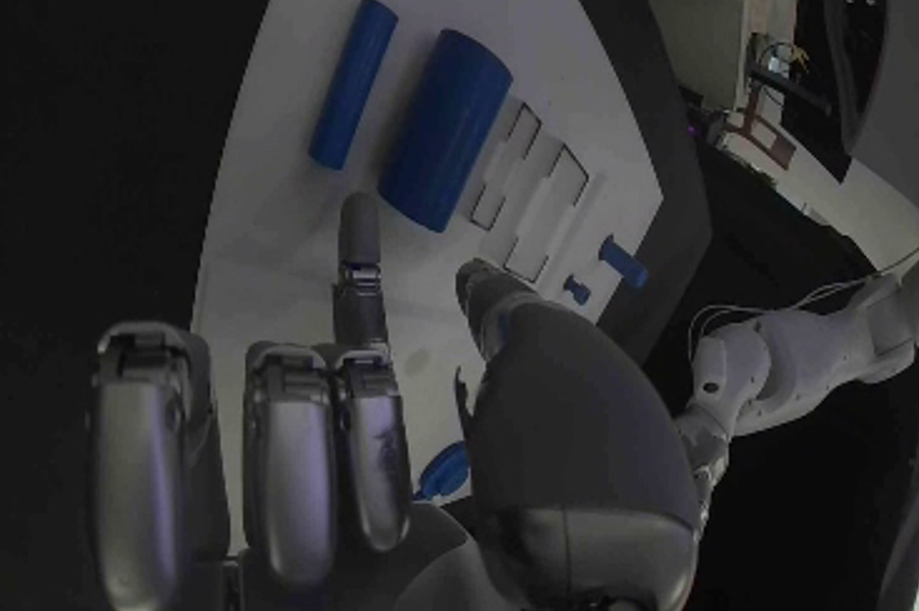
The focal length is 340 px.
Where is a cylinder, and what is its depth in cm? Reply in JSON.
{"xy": [462, 88], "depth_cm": 11.2}
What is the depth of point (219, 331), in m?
0.14
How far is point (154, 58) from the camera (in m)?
0.08
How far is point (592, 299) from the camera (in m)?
0.31
